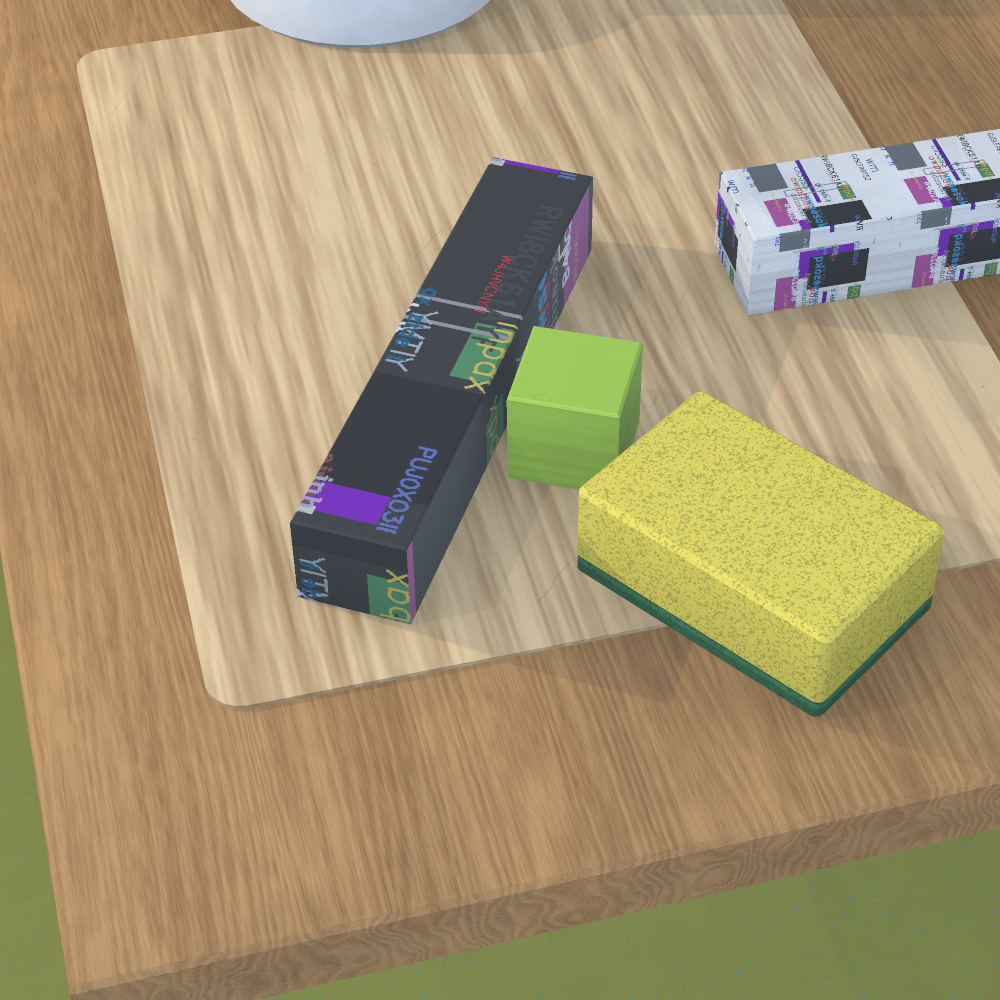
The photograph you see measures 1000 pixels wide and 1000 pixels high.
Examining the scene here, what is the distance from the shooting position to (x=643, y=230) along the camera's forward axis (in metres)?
0.92

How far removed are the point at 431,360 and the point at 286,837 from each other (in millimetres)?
186

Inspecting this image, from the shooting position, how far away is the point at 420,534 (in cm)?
75.7

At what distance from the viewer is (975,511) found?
80.6 centimetres

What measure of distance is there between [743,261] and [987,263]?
0.10m

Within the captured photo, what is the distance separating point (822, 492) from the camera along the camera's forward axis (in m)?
0.76

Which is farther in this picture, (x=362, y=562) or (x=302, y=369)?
(x=302, y=369)

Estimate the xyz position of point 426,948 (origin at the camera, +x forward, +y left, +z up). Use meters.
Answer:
(0.707, 0.023, -0.138)

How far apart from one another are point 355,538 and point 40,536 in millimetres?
126

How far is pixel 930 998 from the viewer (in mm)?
1473

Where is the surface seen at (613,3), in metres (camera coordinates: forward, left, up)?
(1.031, -0.051, 0.222)

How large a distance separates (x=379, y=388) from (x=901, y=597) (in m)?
0.19

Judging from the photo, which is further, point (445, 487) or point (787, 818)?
point (445, 487)

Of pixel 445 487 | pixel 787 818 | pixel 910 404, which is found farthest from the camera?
pixel 910 404

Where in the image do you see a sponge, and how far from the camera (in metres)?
(758,551), 0.740 metres

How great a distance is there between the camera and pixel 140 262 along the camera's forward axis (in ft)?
2.98

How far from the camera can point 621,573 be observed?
0.77m

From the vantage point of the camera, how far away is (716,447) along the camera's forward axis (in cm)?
77.4
